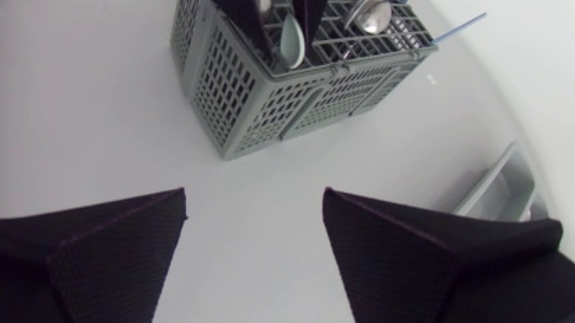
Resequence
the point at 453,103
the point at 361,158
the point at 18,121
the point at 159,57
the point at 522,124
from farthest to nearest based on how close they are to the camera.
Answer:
the point at 522,124 > the point at 453,103 > the point at 361,158 > the point at 159,57 > the point at 18,121

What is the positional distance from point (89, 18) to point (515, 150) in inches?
24.28

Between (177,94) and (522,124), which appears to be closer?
(177,94)

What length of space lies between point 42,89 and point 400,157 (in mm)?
392

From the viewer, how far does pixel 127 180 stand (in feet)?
0.746

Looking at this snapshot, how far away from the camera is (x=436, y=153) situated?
1.317ft

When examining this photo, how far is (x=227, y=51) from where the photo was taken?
19.4cm

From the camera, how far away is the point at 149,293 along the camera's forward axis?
0.285 feet

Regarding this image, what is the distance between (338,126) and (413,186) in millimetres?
117

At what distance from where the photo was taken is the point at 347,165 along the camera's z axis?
0.326m

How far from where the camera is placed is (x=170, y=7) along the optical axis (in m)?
0.319

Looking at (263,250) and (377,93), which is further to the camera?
(377,93)

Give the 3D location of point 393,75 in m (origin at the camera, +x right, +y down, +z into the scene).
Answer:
(0.099, -0.076, 0.271)

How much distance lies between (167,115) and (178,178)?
0.060 meters

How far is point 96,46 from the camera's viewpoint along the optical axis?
0.849 ft

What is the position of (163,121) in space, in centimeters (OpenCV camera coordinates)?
(-10.9, -3.4, 26.1)

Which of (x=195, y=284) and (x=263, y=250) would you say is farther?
(x=263, y=250)

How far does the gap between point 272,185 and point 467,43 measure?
0.654 m

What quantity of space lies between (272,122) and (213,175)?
0.229 feet

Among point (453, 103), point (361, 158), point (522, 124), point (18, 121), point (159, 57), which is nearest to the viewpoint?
point (18, 121)

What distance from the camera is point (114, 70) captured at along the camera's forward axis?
0.259m

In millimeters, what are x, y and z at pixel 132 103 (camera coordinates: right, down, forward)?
(-138, -49, 255)

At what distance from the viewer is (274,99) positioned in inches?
7.95
